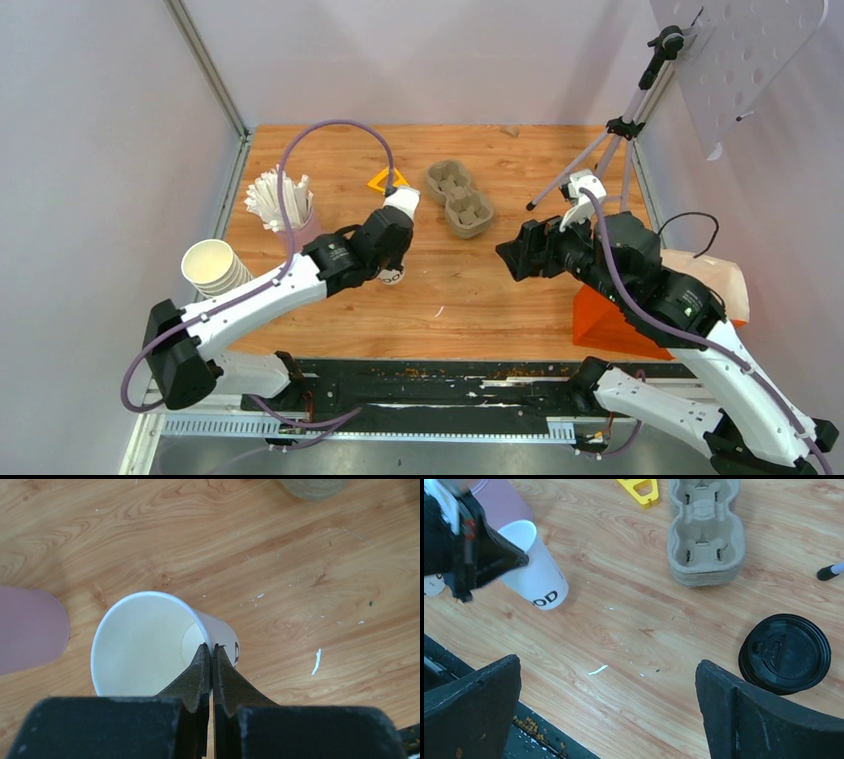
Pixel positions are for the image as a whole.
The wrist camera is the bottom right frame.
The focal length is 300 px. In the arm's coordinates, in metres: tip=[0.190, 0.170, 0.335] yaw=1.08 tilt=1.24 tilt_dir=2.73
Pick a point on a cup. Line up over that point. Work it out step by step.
Cup: pixel (539, 575)
Going straight down, the gripper lands at: (665, 711)
Error right in the picture ≈ -0.146 m
Error up in the picture ≈ 0.167 m
Picture right, in the arm's axes = (cos(yaw), sin(yaw)) = (cos(1.08), sin(1.08)) = (0.471, 0.882)
Picture up, in the arm's axes = (-sin(yaw), cos(yaw)) = (-0.882, 0.471)
Move = error right × picture right + error up × picture up = -0.146 × (0.471, 0.882) + 0.167 × (-0.882, 0.471) = (-0.216, -0.050) m
Target = tip + move = (0.190, 0.170) + (-0.216, -0.050) = (-0.026, 0.120) m
Distance to move = √((-0.216)² + (-0.050)²) = 0.222 m
Lined up already (within 0.02 m)? 0.222 ≥ 0.02, so no
